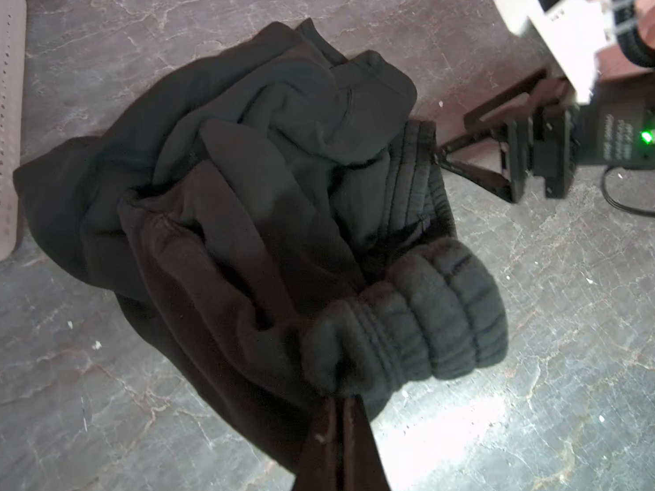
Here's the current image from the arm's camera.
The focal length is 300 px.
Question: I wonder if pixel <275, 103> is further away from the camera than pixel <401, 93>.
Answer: No

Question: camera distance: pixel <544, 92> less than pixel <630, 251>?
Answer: Yes

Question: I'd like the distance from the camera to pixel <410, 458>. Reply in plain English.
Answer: About 26.4 centimeters.

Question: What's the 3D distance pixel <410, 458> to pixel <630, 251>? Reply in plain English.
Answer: approx 32.8 centimeters

